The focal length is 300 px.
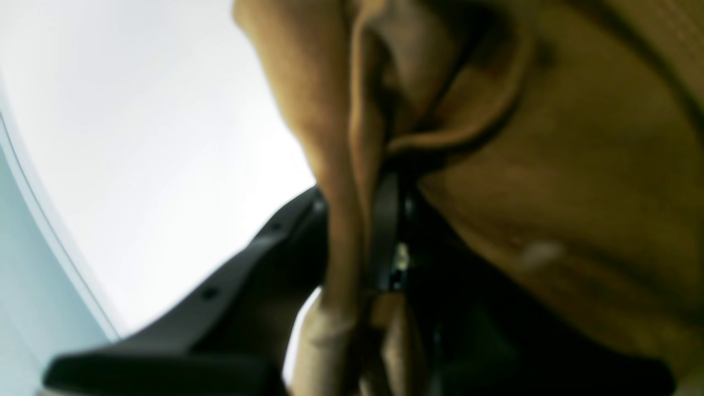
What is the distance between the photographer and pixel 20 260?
0.41 meters

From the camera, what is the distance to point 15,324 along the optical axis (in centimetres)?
39.5

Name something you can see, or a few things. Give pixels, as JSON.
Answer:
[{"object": "t-shirt", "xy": [352, 231]}]

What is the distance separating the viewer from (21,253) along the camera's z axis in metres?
0.41

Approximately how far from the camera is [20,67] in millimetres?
255

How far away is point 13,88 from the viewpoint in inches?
10.64
